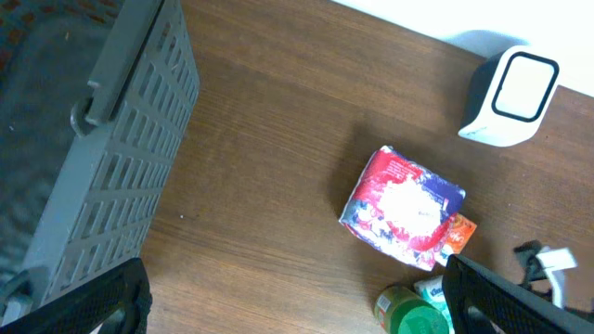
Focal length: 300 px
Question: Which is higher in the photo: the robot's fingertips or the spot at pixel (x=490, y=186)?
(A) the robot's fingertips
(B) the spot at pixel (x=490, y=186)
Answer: B

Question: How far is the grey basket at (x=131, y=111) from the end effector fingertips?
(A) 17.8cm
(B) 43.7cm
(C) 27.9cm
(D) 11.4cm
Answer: A

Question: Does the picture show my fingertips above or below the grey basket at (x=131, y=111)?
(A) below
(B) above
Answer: A

